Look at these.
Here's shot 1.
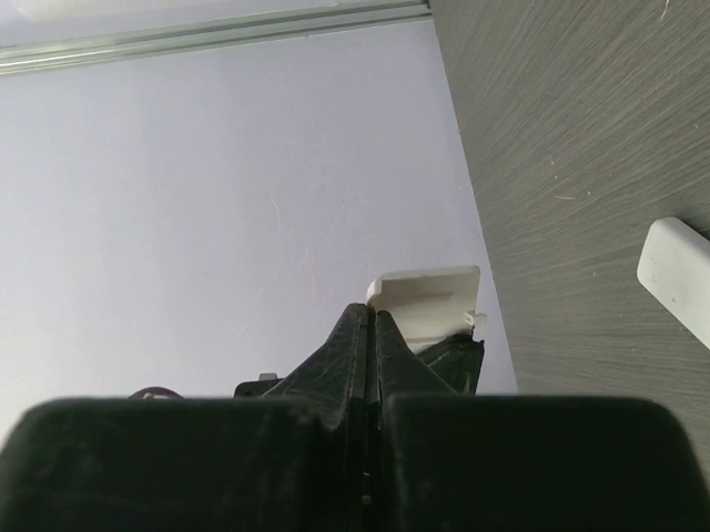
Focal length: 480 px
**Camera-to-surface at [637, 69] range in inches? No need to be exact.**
13 inches.

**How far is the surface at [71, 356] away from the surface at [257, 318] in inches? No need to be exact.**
11 inches.

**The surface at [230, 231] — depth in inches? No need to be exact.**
30 inches.

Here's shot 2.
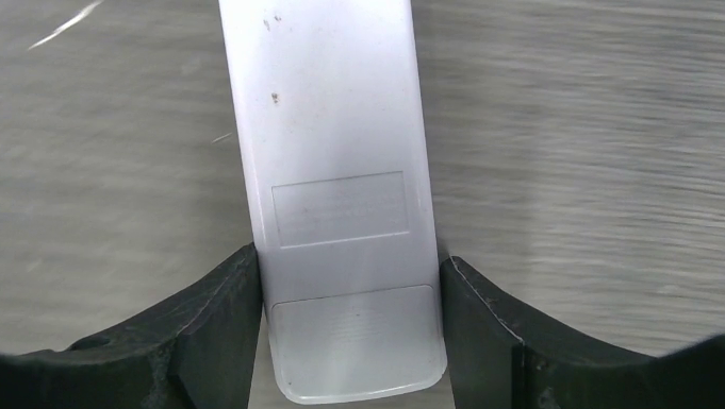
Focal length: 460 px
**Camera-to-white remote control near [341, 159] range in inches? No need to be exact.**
5 inches.

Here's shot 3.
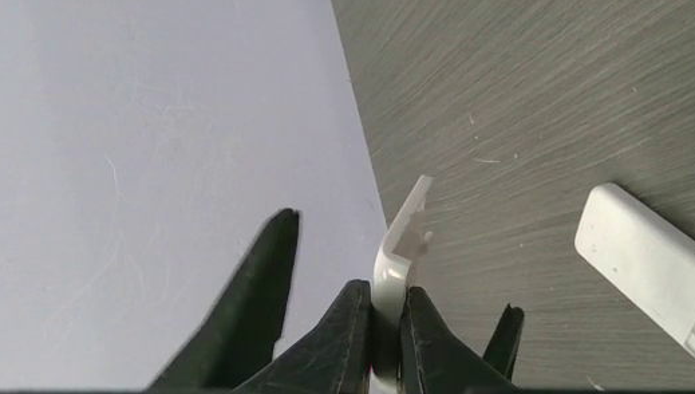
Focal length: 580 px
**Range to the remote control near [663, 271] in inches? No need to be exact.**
12 inches.

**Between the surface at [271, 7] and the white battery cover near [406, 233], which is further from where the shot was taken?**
The surface at [271, 7].

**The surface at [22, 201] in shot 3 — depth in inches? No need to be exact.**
27 inches.

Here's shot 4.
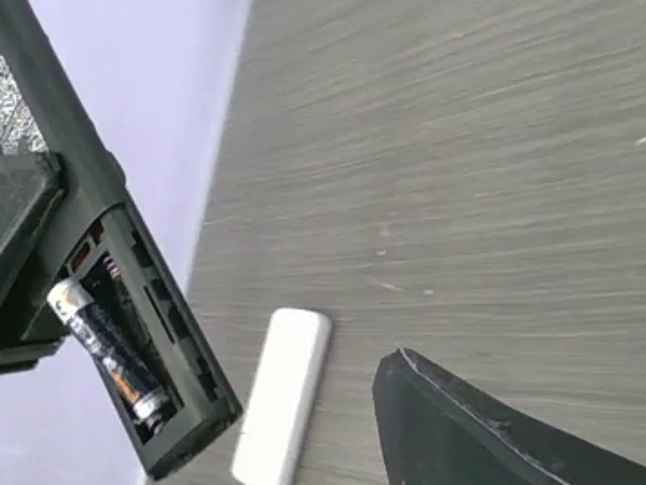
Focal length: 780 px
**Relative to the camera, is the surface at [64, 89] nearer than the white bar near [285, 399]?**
Yep.

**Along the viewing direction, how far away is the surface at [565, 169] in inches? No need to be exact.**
19 inches.

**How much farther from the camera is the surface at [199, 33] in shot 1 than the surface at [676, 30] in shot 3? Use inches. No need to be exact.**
19 inches.

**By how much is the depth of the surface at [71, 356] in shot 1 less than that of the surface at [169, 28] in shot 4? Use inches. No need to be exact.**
4 inches.

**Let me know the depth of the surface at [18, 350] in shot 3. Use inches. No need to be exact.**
26 inches.

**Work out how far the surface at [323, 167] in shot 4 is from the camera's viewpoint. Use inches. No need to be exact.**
26 inches.

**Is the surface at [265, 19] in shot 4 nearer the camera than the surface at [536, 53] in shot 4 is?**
Nope.

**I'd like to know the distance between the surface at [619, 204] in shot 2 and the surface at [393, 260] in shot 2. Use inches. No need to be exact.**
3 inches.

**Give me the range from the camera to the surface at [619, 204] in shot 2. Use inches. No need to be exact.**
6 inches.

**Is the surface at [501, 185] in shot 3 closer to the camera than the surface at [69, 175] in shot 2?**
Nope.

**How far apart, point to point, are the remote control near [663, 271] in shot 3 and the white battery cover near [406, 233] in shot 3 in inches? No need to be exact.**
10 inches.

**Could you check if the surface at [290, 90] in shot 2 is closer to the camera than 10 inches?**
Yep.

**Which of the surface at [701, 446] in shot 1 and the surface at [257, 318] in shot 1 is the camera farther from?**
The surface at [257, 318] in shot 1.

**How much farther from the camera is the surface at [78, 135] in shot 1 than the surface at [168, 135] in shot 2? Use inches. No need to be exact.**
25 inches.

